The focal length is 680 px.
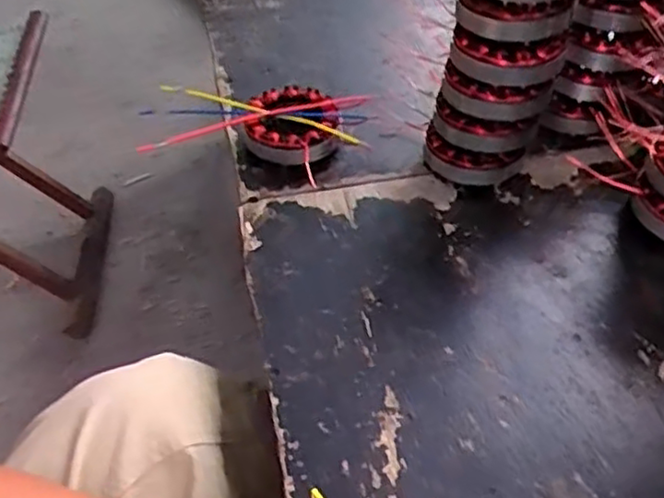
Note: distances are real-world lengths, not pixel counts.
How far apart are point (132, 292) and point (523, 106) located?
0.966 metres

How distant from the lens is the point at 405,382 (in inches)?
18.04

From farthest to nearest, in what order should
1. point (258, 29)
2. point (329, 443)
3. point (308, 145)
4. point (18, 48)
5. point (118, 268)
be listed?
point (118, 268)
point (18, 48)
point (258, 29)
point (308, 145)
point (329, 443)

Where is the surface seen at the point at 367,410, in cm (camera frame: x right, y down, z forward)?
(2.3, 10.5, 44.1)

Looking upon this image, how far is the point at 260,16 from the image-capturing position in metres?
0.823

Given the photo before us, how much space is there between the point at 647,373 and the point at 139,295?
3.379 feet

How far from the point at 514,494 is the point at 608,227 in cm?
26.0

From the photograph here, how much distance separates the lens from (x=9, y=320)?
1233mm

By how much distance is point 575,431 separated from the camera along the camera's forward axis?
1.425 ft

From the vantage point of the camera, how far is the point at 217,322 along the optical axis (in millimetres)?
1241

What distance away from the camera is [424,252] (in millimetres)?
538

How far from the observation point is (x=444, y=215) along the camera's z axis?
565mm

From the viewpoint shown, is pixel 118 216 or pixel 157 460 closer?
pixel 157 460

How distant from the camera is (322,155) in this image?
61.2cm

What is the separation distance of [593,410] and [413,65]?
35.2 centimetres

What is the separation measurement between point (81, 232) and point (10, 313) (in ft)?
0.828

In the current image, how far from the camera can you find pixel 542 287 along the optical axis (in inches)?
20.24

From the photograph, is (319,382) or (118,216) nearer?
(319,382)

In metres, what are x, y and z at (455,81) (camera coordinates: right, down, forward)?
(0.099, -0.134, 0.544)

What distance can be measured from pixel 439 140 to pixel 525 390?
0.229 meters

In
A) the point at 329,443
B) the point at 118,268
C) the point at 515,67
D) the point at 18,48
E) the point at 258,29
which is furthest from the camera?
the point at 118,268

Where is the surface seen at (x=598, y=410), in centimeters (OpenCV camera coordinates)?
(17.6, 10.7, 44.4)

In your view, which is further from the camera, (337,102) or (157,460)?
(337,102)
